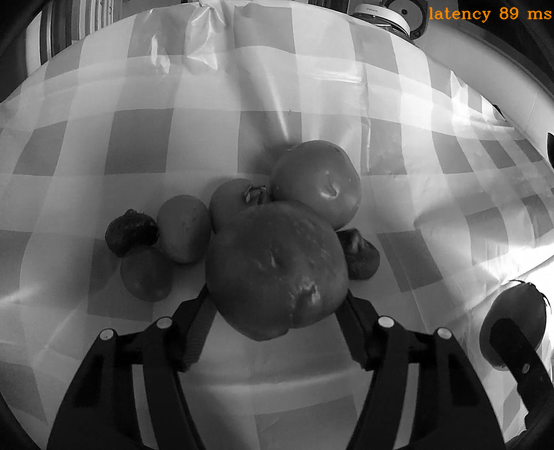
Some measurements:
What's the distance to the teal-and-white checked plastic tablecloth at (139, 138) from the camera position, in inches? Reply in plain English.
The teal-and-white checked plastic tablecloth at (139, 138) is at a depth of 5.3 inches.
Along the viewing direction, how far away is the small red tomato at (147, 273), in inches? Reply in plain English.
The distance between the lens and the small red tomato at (147, 273) is 4.0 inches.
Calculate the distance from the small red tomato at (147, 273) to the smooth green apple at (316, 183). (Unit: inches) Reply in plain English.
The straight-line distance between the small red tomato at (147, 273) and the smooth green apple at (316, 183) is 4.2 inches.
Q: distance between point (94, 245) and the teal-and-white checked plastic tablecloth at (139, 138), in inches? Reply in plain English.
The segment joining point (94, 245) and the teal-and-white checked plastic tablecloth at (139, 138) has a length of 3.5 inches.
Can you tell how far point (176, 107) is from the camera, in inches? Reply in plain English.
From the viewpoint of this photo, point (176, 107) is 5.6 inches away.
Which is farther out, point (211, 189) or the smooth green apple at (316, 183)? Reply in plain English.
Between point (211, 189) and the smooth green apple at (316, 183), the greater distance from the camera belongs to point (211, 189).
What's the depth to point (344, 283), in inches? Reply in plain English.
In this image, the depth of point (344, 283) is roughly 3.2 inches.
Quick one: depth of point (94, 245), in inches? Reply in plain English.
Point (94, 245) appears at a camera distance of 4.3 inches.
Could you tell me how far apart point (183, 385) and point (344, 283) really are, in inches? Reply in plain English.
The straight-line distance between point (183, 385) and point (344, 283) is 4.0 inches.
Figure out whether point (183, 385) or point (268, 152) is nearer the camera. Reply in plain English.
Between point (268, 152) and point (183, 385), the one closer to the camera is point (183, 385).
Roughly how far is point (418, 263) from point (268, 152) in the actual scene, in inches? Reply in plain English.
The distance from point (418, 263) to point (268, 152) is 6.1 inches.
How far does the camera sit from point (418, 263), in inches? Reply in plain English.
The depth of point (418, 263) is 5.9 inches.
